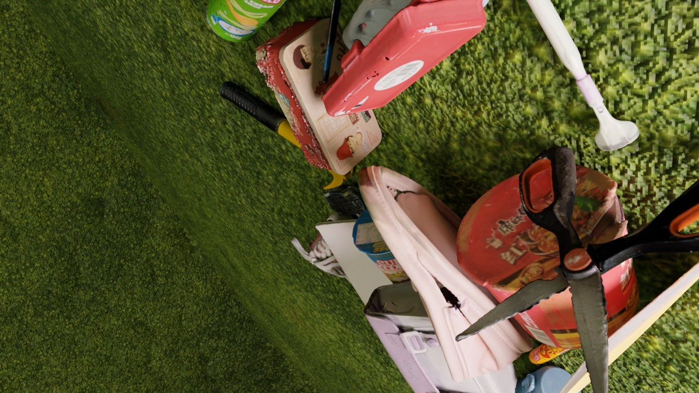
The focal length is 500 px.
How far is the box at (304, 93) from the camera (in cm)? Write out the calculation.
Edges: (287, 27), (358, 163)
Real size ≈ 18.2 cm
Size in pixels = √((358 - 287)² + (163 - 27)²) = 153 px
Depth = focal length · real size / size in pixels = 500 · 18.2 / 153 = 59.5 cm
